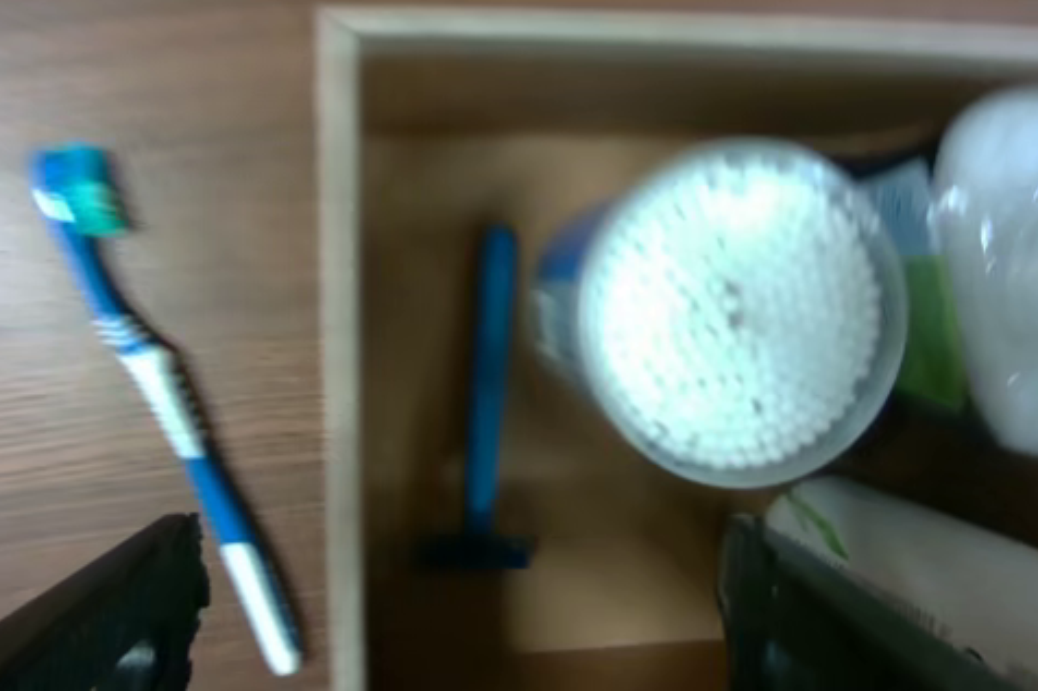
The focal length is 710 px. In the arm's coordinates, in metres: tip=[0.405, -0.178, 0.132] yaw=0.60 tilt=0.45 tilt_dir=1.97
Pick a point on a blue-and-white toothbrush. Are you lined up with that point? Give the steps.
Blue-and-white toothbrush: pixel (75, 190)
Where the gripper would land: (421, 393)
Error right in the picture ≈ -0.109 m
Error up in the picture ≈ 0.065 m
Picture right, in the arm's axes = (cos(yaw), sin(yaw)) = (cos(0.60), sin(0.60)) = (0.825, 0.565)
Picture up, in the arm's axes = (-sin(yaw), cos(yaw)) = (-0.565, 0.825)
Move = error right × picture right + error up × picture up = -0.109 × (0.825, 0.565) + 0.065 × (-0.565, 0.825) = (-0.127, -0.008) m
Goal = tip + move = (0.405, -0.178) + (-0.127, -0.008) = (0.278, -0.186) m
Length of the move = √((-0.127)² + (-0.008)²) = 0.127 m
Lined up (within 0.02 m)? 0.127 ≥ 0.02, so no
